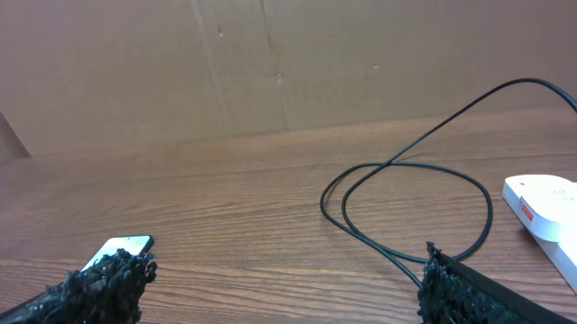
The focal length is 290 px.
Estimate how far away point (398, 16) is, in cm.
50.1
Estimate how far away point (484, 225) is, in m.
0.312
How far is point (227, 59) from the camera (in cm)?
60.1
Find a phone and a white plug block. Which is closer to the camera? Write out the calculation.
Phone: pixel (137, 244), depth ≈ 39.1 cm
White plug block: pixel (539, 194), depth ≈ 28.2 cm
Compare the depths: 28.2 < 39.1
Closer: white plug block
